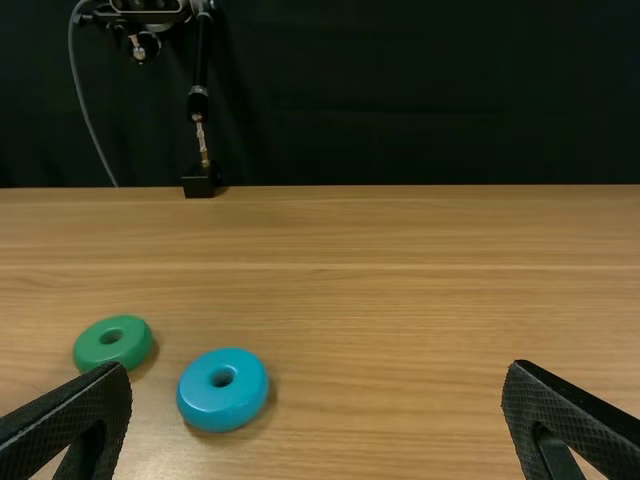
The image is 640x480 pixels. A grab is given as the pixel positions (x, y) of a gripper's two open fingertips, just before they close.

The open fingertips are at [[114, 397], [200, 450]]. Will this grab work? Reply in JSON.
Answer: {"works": false, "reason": "slips"}

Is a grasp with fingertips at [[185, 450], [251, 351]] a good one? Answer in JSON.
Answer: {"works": true}

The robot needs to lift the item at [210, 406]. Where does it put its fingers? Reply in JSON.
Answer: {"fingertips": [[164, 415], [282, 377]]}

